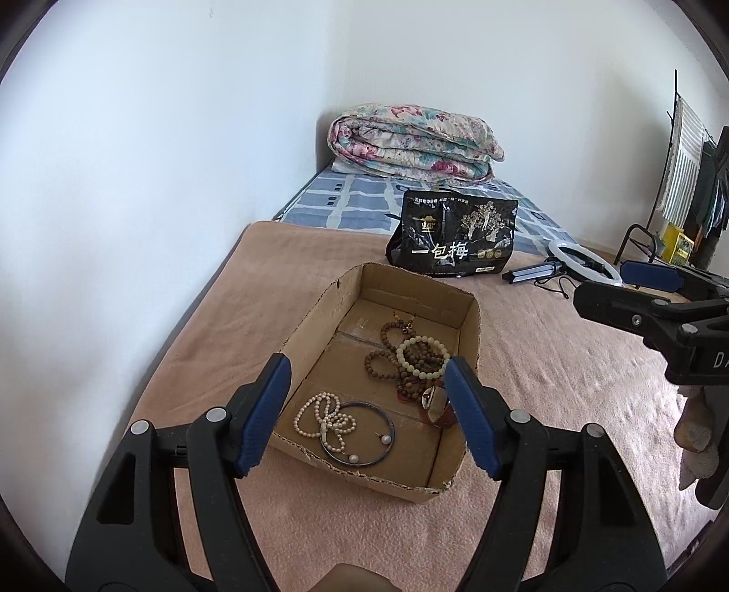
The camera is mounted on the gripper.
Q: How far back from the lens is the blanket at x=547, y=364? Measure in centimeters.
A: I'd estimate 32.6 centimeters.
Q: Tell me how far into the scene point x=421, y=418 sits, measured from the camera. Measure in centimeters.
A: Looks like 25.6 centimeters.
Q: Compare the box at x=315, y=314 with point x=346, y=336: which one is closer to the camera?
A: The nearer one is the box at x=315, y=314.
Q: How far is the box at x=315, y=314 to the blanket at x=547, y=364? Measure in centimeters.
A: It comes to 32.3 centimeters.
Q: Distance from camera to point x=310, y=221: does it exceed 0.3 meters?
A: yes
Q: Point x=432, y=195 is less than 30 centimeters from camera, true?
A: no
